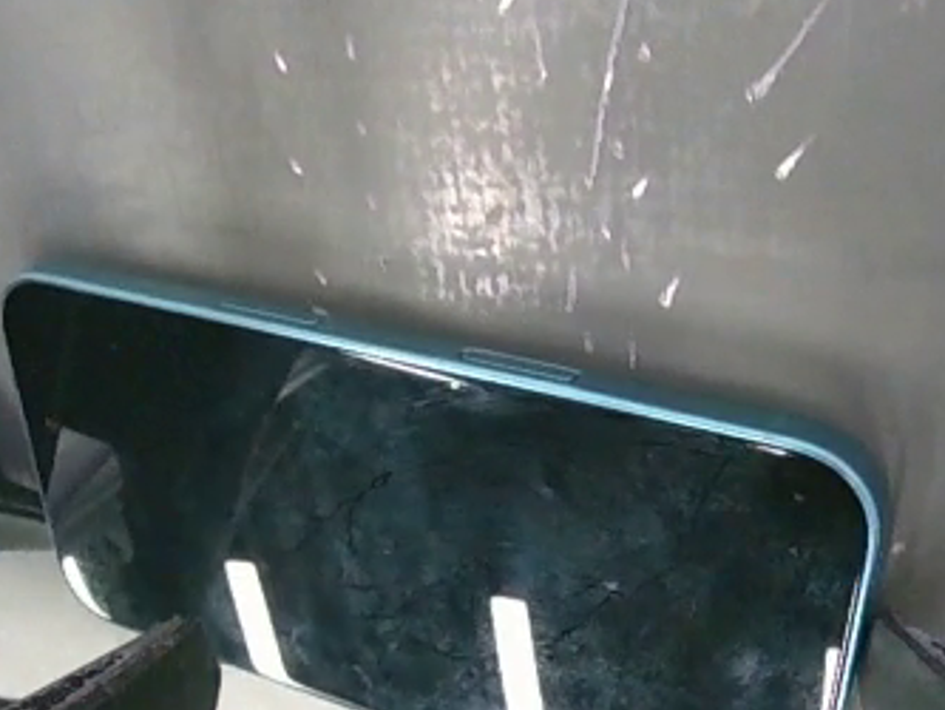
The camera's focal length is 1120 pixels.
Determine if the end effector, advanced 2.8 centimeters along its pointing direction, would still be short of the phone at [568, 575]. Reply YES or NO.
NO
